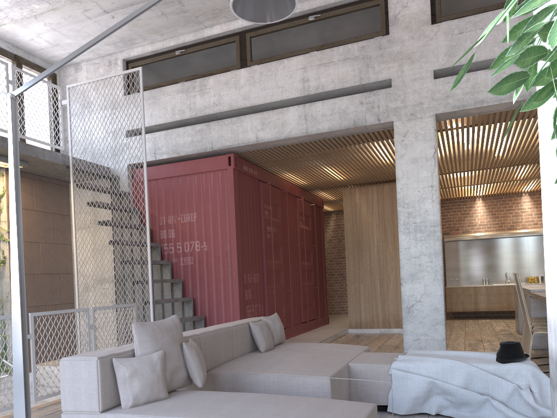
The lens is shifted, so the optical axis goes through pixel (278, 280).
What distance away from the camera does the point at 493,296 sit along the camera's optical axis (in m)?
12.1

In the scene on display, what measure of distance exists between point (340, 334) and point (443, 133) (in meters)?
4.45

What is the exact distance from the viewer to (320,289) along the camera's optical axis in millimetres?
11346

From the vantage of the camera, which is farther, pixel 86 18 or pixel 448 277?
pixel 448 277

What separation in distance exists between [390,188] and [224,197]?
14.1ft

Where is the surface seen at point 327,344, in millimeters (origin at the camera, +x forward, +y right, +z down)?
(5366, 548, 718)

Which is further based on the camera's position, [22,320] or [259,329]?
[259,329]

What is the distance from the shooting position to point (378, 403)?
14.1ft

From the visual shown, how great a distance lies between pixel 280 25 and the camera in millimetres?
6904

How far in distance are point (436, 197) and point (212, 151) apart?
3401 millimetres

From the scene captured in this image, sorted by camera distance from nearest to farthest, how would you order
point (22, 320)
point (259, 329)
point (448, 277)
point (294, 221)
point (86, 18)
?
1. point (22, 320)
2. point (259, 329)
3. point (86, 18)
4. point (294, 221)
5. point (448, 277)

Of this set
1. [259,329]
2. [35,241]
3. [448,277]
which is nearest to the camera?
[259,329]

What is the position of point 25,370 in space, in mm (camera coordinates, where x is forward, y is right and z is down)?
(3633, -1924, 685)

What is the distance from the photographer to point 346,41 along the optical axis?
655cm

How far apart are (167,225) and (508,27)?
7258 millimetres

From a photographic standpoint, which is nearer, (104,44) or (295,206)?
(104,44)

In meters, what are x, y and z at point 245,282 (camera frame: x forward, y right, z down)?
(7.54, -0.53, 0.03)

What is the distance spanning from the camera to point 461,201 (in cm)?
1332

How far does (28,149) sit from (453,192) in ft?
31.5

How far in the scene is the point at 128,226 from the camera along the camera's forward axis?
23.8 feet

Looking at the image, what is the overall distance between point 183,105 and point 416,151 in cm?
367

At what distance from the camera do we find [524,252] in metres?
12.4

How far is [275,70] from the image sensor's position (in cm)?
687
